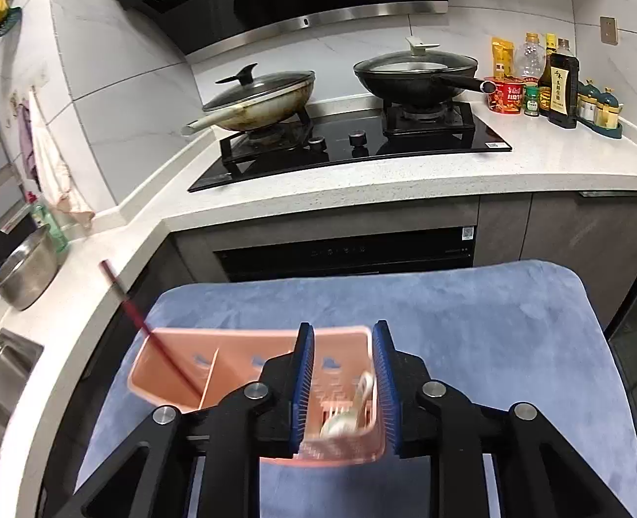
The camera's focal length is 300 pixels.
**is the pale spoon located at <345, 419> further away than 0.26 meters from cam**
No

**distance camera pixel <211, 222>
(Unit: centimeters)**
62.6

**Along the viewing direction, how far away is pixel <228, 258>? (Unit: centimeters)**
71.6

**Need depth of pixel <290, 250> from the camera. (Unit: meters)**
0.671

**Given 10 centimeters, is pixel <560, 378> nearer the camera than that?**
No

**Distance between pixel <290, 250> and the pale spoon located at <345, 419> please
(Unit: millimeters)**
506

